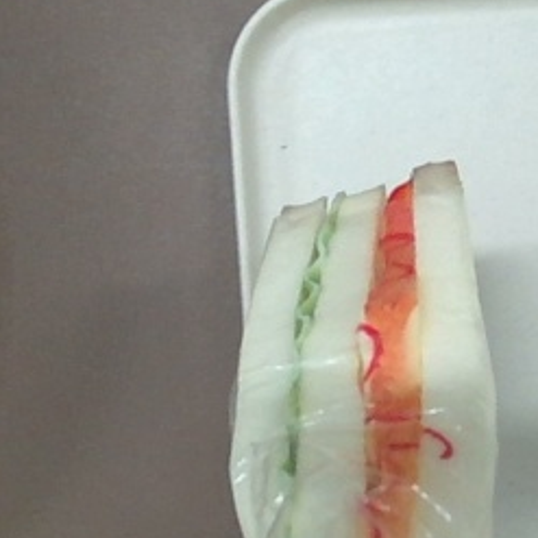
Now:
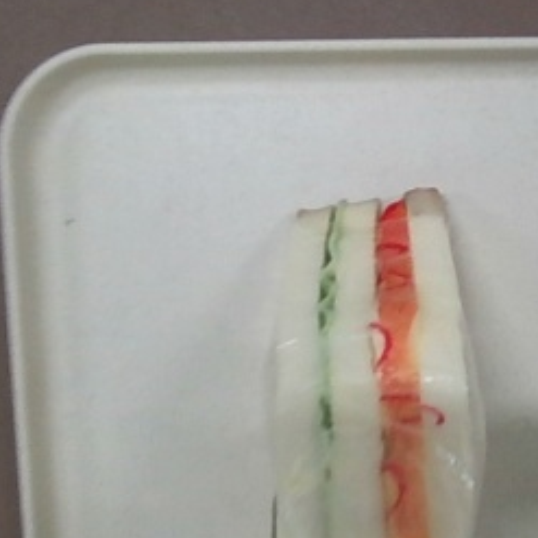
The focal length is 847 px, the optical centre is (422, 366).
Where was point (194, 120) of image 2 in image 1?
[397, 50]
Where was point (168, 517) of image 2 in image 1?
hidden
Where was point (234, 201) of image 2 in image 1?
[433, 122]
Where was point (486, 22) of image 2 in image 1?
out of view
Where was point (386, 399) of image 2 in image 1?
moved
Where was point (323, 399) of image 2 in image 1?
moved
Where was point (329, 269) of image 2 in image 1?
moved
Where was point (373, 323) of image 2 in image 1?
moved
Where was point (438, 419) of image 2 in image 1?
moved
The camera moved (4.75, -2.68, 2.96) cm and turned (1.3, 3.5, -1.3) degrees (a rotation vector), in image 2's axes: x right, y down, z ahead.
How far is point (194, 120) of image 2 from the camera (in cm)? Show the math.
Match in image 1: (397, 50)
Lens distortion: small
With the camera's turn undone = (397, 50) rotated by (-1.3, -3.5, 1.3) degrees = (352, 70)
Parallax in x = 352 − 194 = 158 px
Pixels from centre = 352 − 422 = -70 px
Depth = (focal length × move right − pixels from centre × move ahead) ÷ parallax = (847 × 4.75 − (-70) × 2.96) ÷ 158 = (4023.25 − (-207.2)) ÷ 158 = 4230.45 ÷ 158 = 26.8 cm
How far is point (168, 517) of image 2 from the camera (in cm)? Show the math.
Match in image 1: hidden, so can't triangulate
Estimated depth ≈ 28.0 cm
